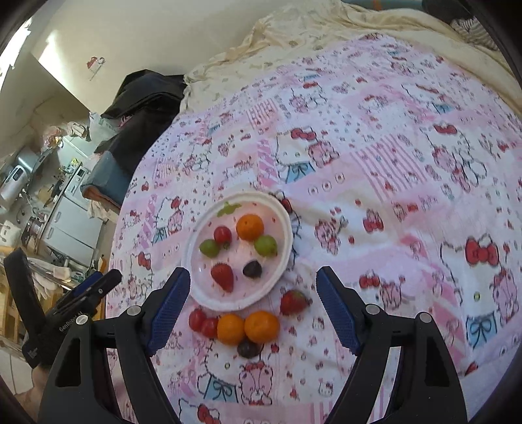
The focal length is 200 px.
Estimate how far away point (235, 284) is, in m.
0.287
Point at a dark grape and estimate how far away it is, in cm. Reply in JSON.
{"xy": [252, 269], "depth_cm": 27.1}
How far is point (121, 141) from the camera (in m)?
0.632
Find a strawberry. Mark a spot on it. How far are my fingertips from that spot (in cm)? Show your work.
Where the fingertips would meet: pixel (254, 272), depth ≈ 12.9 cm
Strawberry: pixel (222, 276), depth ≈ 27.8 cm
Forward = object depth − fingertip depth = 27.8 − 12.9 = 14.9 cm
Right of the fingertips ≈ -4.4 cm
Down from the fingertips ≈ 5.0 cm
Total distance = √(forward² + right² + down²) = √(14.9² + (-4.4)² + 5.0²) = 16.3 cm
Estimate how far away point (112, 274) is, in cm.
18.2
